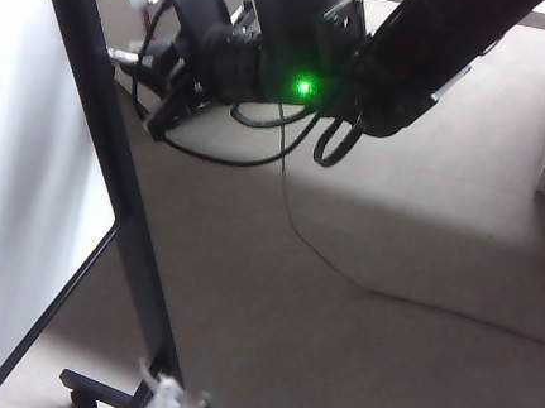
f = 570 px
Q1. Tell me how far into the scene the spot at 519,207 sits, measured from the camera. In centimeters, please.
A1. ~155.8 centimeters

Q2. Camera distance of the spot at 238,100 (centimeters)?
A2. ~46.1 centimeters

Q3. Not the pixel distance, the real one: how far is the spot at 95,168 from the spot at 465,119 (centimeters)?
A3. ~148.7 centimeters

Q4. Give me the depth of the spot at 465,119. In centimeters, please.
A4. ~181.3 centimeters

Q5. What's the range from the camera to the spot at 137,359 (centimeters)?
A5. ~126.0 centimeters

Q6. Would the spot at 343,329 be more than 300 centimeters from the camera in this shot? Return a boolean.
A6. false

